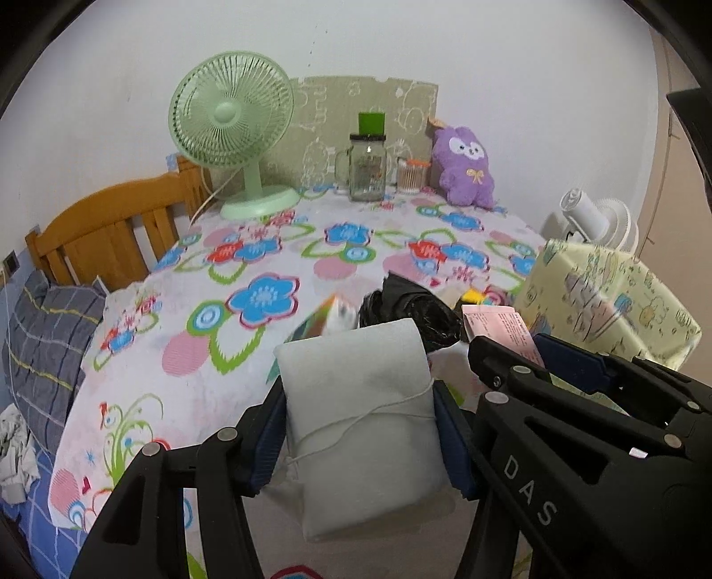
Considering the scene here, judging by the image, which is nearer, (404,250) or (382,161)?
(404,250)

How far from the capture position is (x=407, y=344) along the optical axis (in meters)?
0.111

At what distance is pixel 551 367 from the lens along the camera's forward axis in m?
0.117

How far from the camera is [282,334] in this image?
0.246 m

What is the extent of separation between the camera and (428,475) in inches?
3.21

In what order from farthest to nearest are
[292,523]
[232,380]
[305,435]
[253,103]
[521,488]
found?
[253,103]
[232,380]
[292,523]
[305,435]
[521,488]

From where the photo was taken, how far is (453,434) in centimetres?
7.5

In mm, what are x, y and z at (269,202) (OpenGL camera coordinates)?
(-172, 209, -481)

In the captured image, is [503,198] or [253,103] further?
[503,198]

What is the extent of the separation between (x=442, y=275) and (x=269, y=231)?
0.923ft

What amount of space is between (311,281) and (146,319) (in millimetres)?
212

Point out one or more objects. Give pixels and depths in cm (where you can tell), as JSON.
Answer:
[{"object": "green fan", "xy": [232, 133], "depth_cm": 32.9}, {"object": "purple plush", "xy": [467, 167], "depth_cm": 49.8}, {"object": "floral tablecloth", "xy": [267, 249], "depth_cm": 37.0}, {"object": "glass jar", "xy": [367, 167]}, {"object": "white cloth pouch", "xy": [361, 401], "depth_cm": 9.4}, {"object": "green-orange tissue pack", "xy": [325, 318], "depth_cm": 16.6}]

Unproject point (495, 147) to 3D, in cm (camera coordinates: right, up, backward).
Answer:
(36.8, 44.1, -57.4)

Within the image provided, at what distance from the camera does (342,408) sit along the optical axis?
0.092 meters

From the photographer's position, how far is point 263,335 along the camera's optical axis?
245 millimetres

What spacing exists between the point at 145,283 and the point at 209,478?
388 millimetres

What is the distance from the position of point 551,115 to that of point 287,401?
3.056 feet

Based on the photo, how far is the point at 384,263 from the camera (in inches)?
13.40
